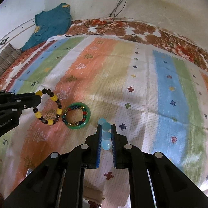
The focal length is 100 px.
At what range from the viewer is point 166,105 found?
0.243m

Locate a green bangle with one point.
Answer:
[77,116]

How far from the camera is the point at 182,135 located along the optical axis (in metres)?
0.192

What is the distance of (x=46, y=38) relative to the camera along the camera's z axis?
0.534 m

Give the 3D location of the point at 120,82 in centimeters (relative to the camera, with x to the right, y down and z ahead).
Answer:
(4.7, -6.5, 28.5)

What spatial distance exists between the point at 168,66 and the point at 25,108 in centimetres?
49.5

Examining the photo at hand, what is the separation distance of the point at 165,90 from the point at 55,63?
1.412 feet

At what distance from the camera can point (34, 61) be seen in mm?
404

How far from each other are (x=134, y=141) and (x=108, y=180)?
0.340ft

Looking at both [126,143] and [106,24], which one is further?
[106,24]

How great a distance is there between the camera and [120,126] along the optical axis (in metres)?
0.217

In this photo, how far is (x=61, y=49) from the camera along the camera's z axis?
0.419m

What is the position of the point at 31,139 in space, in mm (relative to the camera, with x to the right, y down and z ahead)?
(-189, 91, 192)

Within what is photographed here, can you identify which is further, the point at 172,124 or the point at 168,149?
the point at 172,124

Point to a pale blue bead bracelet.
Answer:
(105, 135)

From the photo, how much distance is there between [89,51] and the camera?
38.7 cm

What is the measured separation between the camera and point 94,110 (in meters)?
0.243

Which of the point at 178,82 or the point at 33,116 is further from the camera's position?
the point at 178,82

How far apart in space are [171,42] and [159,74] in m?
0.415
